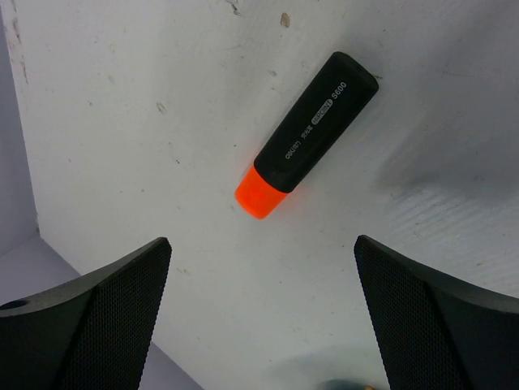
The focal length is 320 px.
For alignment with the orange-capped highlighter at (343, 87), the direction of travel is right.
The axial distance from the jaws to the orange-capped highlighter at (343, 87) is 3.7 cm.
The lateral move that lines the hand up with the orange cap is 0.5 cm to the left.
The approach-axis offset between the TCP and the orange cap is 3.9 cm.
